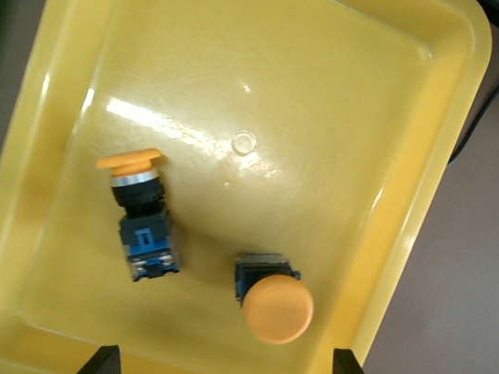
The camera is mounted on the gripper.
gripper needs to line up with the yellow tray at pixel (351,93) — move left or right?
right
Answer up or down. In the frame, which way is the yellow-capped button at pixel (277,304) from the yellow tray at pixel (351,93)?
down
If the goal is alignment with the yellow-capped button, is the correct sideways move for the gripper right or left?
right
